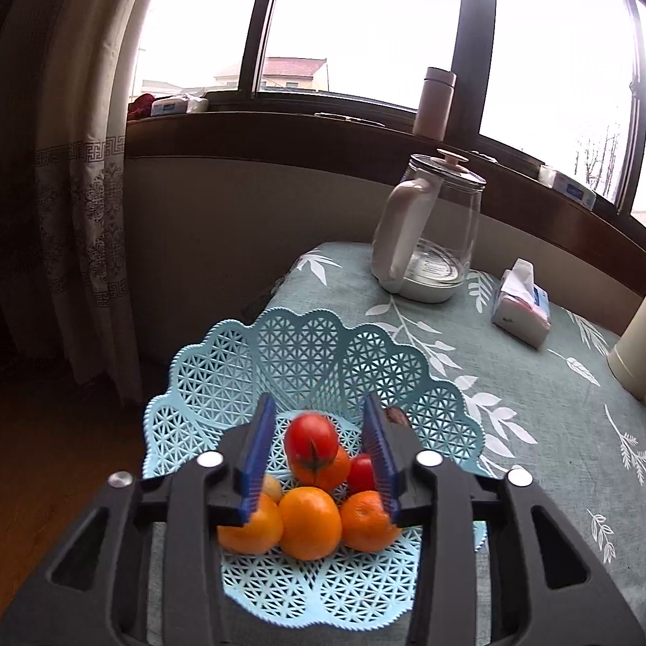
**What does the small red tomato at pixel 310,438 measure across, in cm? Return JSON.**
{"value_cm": 3.1}

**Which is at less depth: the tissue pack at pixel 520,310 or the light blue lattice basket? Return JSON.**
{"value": "light blue lattice basket"}

